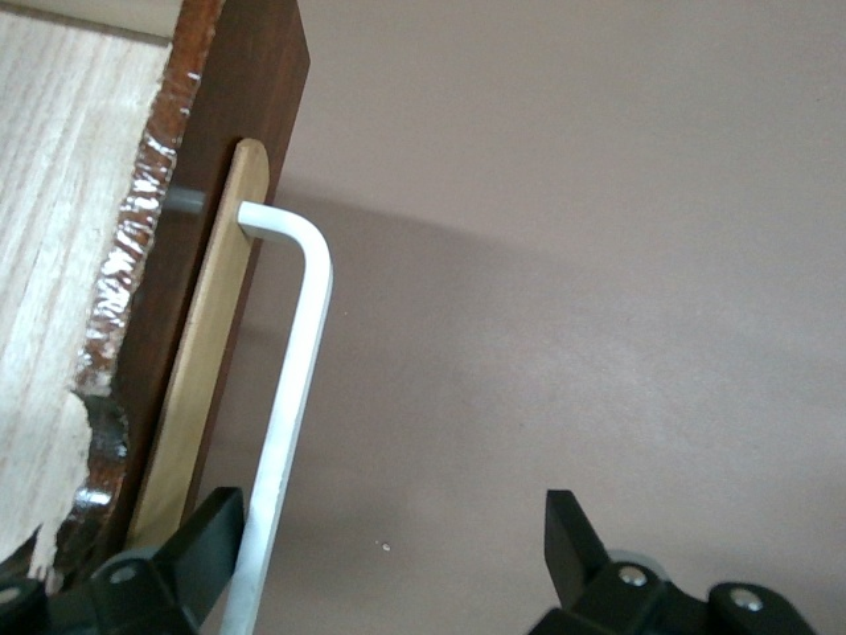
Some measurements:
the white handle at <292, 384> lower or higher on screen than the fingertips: Higher
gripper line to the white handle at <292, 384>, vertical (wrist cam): Up: 47 mm
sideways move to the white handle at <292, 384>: Left: 26 mm
